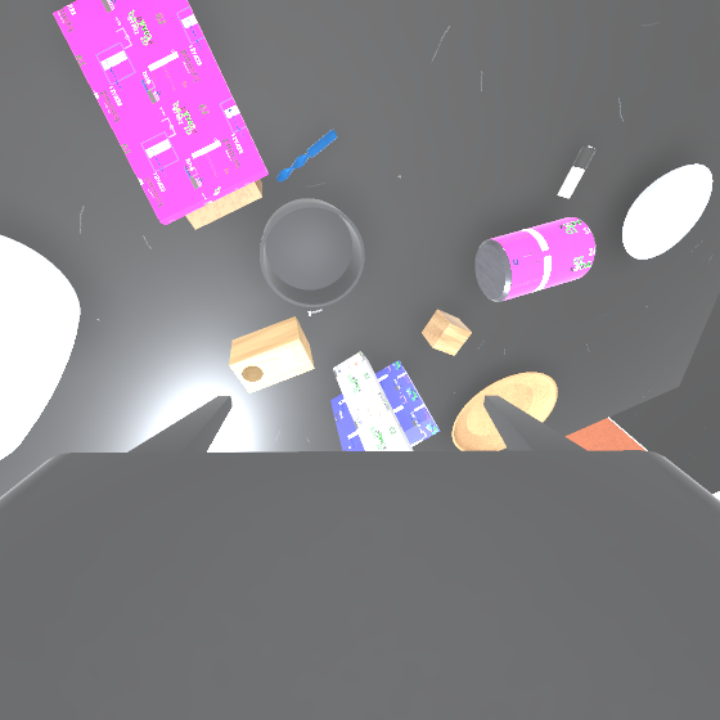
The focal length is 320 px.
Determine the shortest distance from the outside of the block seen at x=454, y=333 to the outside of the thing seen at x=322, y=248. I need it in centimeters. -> Around 13.8cm
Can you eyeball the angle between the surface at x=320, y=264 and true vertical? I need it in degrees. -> Around 90 degrees
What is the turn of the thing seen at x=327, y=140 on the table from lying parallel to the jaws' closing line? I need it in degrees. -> Around 32 degrees
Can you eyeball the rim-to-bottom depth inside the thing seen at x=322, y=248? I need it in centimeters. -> Around 3.4cm
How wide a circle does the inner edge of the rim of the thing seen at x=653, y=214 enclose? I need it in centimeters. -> Around 10.8cm
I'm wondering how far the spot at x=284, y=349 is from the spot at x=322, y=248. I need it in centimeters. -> Around 11.8cm
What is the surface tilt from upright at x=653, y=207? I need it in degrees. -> Around 90 degrees
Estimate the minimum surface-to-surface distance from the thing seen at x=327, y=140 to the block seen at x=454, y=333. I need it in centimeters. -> Around 23.5cm
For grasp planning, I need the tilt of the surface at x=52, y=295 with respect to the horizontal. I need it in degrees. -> Around 79 degrees
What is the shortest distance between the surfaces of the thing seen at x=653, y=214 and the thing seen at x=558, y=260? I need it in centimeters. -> Around 8.1cm
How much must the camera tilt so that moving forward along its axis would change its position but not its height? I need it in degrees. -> Around 51 degrees
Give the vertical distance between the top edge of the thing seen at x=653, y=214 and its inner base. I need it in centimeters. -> Around 2.4cm
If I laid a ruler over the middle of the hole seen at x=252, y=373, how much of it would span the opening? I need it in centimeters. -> Around 2.3cm
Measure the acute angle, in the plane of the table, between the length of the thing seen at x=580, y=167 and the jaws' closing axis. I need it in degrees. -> Around 75 degrees
